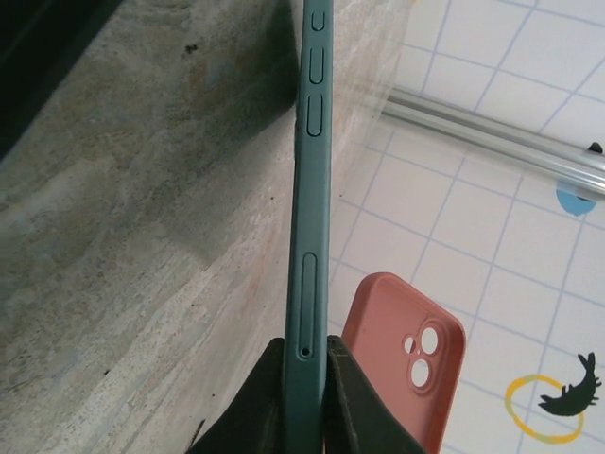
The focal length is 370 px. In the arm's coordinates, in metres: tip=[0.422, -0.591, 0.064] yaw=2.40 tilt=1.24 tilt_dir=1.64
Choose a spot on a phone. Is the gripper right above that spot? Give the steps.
Phone: at (310, 236)
Where the gripper would land: (146, 278)
Offset right in the picture ≈ 0.022 m
Offset up in the picture ≈ 0.026 m
Picture right, in the arm's axes = (cos(yaw), sin(yaw)) = (cos(2.40), sin(2.40)) = (-0.737, 0.675)
Picture up, in the arm's axes = (-sin(yaw), cos(yaw)) = (-0.675, -0.737)
Move = offset right * picture right + offset up * picture up = 0.022 * (-0.737, 0.675) + 0.026 * (-0.675, -0.737) = (-0.034, -0.004) m
New position = tip + move = (0.422, -0.591) + (-0.034, -0.004) = (0.388, -0.595) m
Distance to move = sqrt((-0.034)^2 + (-0.004)^2) = 0.034 m
Lined up (within 0.02 m)? 0.034 >= 0.02, so no
